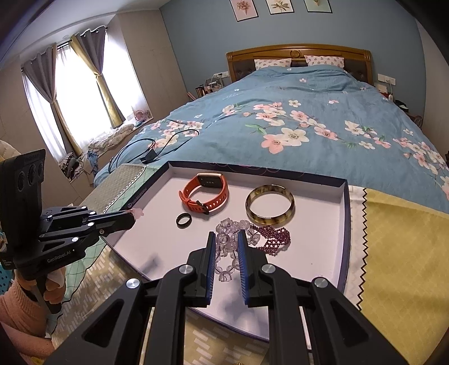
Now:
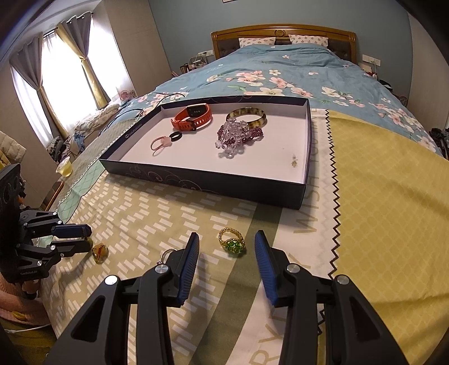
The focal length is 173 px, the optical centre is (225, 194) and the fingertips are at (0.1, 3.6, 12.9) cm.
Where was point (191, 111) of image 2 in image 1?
[203, 181]
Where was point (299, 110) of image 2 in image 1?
[334, 191]
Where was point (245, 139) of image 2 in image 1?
[269, 248]
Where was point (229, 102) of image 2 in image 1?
[250, 173]
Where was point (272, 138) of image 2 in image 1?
[300, 242]
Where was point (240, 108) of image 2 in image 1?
[262, 184]
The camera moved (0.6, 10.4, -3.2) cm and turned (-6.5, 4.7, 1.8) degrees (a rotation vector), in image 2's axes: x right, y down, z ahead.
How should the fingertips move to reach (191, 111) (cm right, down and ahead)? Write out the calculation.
Same point in image 1: (203, 181)
Lens distortion: too large to triangulate
Depth ≈ 28.6 cm
Right of the camera ≈ -6.2 cm
Down from the camera ≈ -15.2 cm
Offset = (right, down, depth) - fingertips = (-6.2, -15.2, 28.6) - (0.1, 3.6, 12.9) = (-6.3, -18.8, 15.7) cm
Between the fingers? no
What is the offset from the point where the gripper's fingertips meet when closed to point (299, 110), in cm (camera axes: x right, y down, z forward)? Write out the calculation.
Same point in image 1: (334, 191)
Lens distortion: too large to triangulate
Depth ≈ 22.9 cm
Right of the camera ≈ 11.6 cm
Down from the camera ≈ -13.1 cm
Offset = (right, down, depth) - fingertips = (11.6, -13.1, 22.9) - (0.1, 3.6, 12.9) = (11.5, -16.7, 10.0) cm
Between the fingers? no
